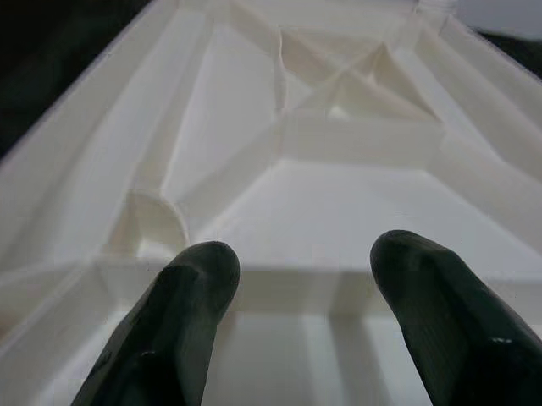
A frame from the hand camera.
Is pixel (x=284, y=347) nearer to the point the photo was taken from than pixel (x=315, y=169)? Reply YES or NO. YES
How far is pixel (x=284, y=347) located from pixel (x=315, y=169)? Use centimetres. 9.9 cm
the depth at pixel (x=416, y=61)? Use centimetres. 33.3 cm
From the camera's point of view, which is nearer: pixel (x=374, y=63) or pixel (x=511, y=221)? pixel (x=511, y=221)
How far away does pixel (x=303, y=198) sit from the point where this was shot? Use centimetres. 16.9 cm
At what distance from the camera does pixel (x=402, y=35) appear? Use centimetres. 35.1 cm
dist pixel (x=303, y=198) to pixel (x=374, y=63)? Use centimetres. 16.5 cm
